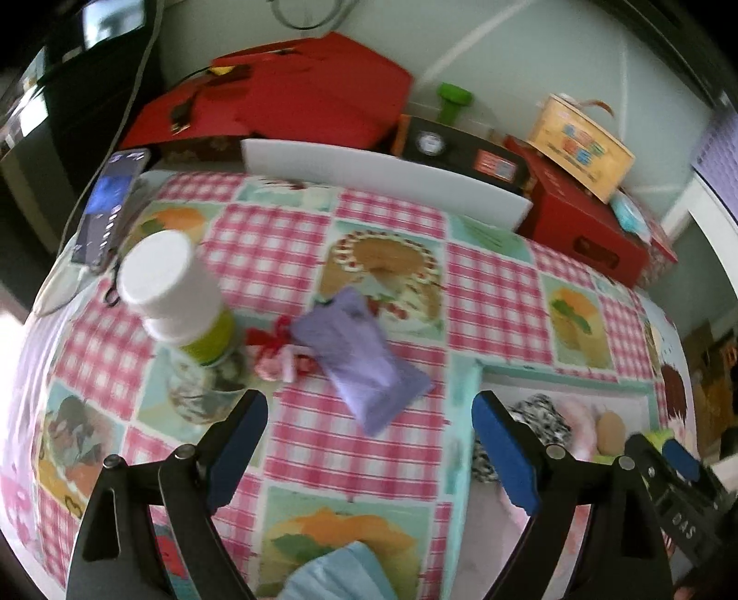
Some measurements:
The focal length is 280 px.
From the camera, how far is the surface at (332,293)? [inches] 9.5 inches
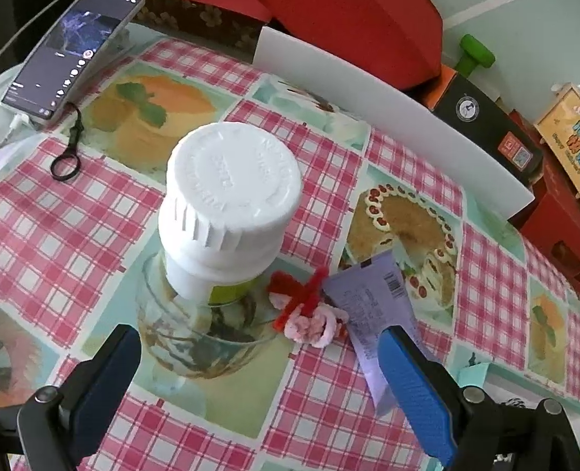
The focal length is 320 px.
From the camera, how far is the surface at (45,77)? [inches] 7.5 inches
